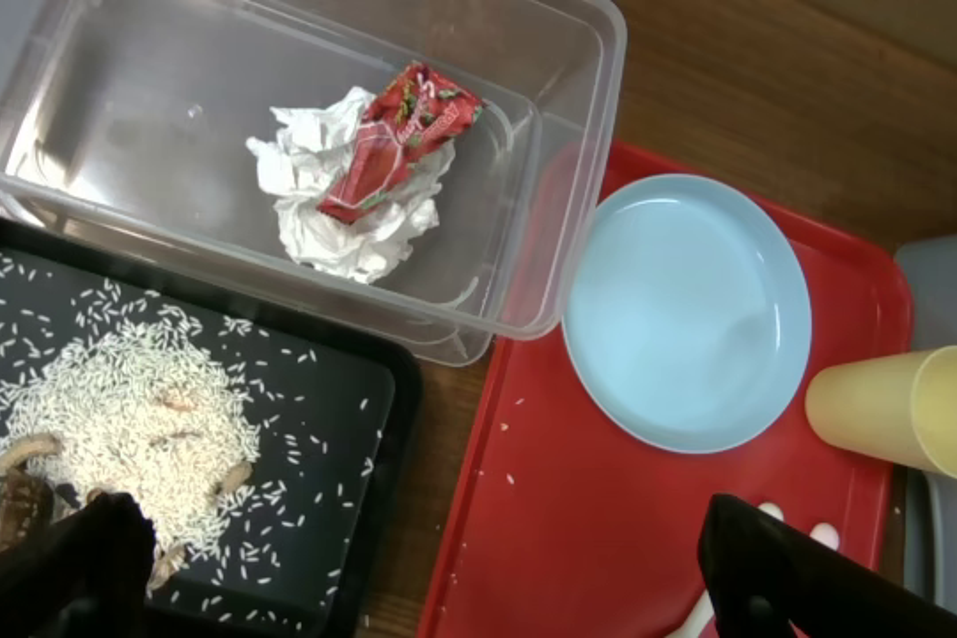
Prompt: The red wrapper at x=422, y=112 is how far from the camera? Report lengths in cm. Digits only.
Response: 35.2

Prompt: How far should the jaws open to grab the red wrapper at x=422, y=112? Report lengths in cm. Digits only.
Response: 4.1

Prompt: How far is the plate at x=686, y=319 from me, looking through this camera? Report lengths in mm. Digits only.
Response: 394

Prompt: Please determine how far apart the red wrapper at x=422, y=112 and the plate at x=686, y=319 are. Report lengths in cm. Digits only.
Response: 22.5

